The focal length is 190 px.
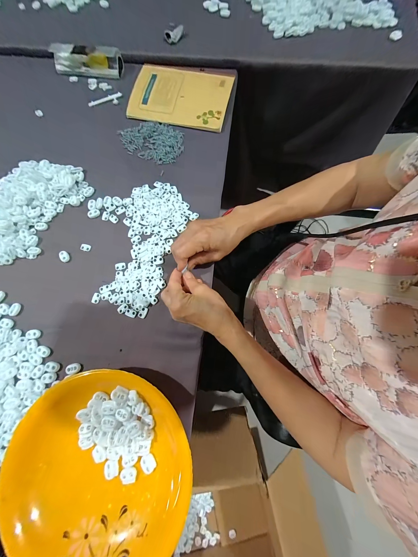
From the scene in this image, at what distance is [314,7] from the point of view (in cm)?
44.4

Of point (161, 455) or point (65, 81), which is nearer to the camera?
point (161, 455)

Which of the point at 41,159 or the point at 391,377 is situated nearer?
the point at 391,377

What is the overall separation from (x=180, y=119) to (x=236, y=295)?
41.7 centimetres

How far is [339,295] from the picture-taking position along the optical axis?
199 mm

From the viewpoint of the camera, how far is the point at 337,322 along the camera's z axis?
206 mm

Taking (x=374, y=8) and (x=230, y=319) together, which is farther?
(x=374, y=8)

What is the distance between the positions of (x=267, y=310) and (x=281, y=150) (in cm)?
58.6

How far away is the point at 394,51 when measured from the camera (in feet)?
1.37

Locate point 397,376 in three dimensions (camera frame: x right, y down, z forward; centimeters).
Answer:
(14.7, 7.6, 14.9)

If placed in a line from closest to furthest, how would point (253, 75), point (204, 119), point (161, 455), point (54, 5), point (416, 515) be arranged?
point (416, 515) < point (161, 455) < point (204, 119) < point (253, 75) < point (54, 5)

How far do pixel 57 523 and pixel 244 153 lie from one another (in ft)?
3.03

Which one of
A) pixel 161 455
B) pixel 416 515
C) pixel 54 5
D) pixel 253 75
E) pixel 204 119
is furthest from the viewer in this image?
pixel 54 5

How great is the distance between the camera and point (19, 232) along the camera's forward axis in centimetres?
35.8

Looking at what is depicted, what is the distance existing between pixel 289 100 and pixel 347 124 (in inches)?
6.81

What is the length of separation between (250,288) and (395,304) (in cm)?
25.0

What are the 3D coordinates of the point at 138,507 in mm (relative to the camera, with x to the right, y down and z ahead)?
(-95, 309, 258)

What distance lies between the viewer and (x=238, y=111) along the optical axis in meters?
0.54

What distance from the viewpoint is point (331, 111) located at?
1.640ft

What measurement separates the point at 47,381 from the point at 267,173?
2.792 ft

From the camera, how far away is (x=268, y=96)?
19.15 inches

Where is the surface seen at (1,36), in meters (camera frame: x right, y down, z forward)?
(-0.573, -0.669, 0.529)

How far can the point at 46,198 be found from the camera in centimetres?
37.2
